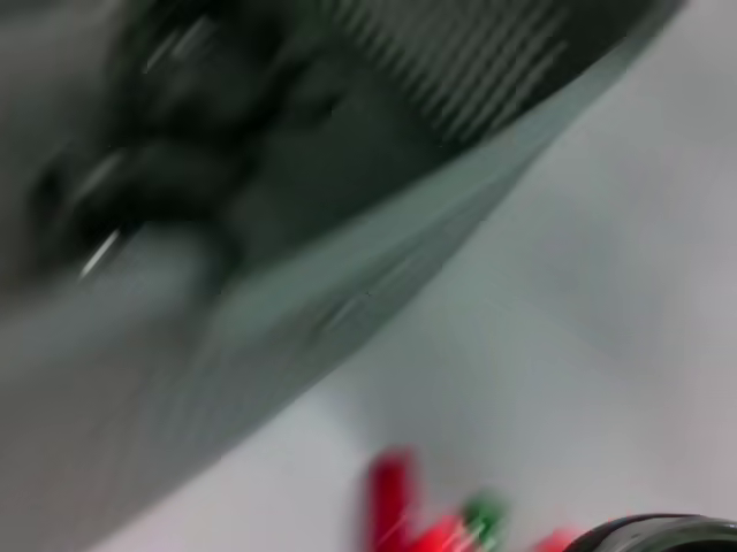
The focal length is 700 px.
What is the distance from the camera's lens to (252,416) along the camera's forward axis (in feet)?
0.871

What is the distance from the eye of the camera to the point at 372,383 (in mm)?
338

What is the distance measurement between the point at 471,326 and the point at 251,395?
16.9cm

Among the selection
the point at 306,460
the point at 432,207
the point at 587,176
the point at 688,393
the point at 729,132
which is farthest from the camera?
the point at 729,132

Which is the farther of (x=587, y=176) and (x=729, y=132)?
(x=729, y=132)

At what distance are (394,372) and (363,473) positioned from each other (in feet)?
0.177

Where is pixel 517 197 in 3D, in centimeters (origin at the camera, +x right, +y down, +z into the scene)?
(9.8, -5.2, 44.0)

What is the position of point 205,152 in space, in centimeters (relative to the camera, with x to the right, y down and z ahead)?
(-7.6, -6.3, 34.3)

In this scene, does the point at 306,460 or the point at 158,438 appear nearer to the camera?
the point at 158,438

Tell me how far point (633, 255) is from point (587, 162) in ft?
0.244

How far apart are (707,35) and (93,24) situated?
52.2 centimetres

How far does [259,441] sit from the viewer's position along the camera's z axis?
30.5 centimetres

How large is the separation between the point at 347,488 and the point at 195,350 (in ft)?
0.518

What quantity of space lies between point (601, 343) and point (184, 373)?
0.287 metres

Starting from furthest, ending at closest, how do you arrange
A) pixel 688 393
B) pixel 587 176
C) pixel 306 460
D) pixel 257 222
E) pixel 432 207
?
pixel 587 176 → pixel 688 393 → pixel 257 222 → pixel 306 460 → pixel 432 207

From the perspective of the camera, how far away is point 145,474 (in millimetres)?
235

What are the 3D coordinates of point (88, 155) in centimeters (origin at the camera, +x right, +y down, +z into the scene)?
(-13.3, -6.1, 34.4)

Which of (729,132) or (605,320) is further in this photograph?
(729,132)

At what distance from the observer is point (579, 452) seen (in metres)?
0.359

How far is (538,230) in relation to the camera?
1.414 feet

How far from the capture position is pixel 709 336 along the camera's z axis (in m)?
0.437

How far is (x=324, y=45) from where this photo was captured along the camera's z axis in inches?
17.20

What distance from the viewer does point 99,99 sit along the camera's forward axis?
1.193 ft
